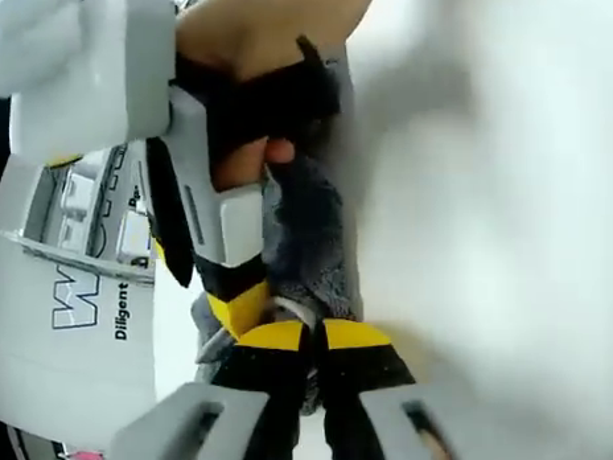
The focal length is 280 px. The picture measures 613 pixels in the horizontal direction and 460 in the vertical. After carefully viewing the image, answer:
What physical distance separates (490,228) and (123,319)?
9.093 feet

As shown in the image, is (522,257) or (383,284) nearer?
(522,257)

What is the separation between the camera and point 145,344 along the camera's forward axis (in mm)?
2118

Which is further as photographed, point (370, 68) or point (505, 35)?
point (370, 68)

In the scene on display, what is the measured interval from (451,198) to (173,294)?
0.558 metres

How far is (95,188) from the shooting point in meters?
1.676

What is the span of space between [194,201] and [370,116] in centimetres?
9.6

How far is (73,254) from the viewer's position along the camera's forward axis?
146.4cm

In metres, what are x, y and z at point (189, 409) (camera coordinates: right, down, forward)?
(-0.028, 0.045, 0.054)

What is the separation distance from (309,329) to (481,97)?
4.55 inches

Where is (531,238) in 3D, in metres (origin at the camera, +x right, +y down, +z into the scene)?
(0.069, 0.005, 0.065)

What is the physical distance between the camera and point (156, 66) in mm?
69

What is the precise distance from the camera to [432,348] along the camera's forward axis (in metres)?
0.089

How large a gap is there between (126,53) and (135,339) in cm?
274.0

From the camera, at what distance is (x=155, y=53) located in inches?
2.61

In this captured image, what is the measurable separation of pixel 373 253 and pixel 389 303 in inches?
0.94

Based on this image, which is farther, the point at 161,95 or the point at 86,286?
the point at 86,286

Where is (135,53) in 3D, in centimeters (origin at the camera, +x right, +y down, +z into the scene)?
(-5.3, -5.1, 6.0)

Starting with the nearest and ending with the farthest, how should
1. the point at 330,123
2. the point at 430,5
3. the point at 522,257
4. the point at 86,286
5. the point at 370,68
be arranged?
the point at 522,257, the point at 430,5, the point at 370,68, the point at 330,123, the point at 86,286

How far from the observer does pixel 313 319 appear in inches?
4.66

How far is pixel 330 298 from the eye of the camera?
12.8 cm

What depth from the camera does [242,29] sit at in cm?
7.6

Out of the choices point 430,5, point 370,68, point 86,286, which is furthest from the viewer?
point 86,286
